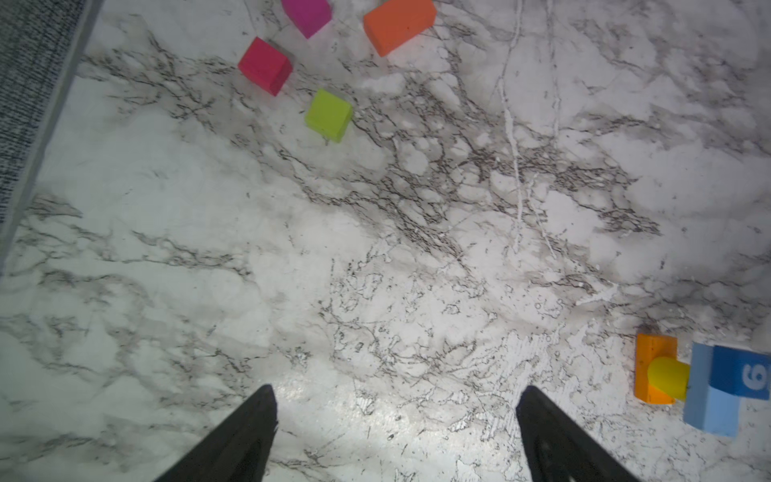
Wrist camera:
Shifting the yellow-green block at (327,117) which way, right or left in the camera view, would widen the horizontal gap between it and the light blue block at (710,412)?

left

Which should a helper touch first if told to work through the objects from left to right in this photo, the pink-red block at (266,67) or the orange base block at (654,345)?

the pink-red block

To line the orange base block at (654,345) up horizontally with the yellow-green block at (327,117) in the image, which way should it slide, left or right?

left

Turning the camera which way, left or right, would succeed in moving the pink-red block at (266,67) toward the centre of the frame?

left

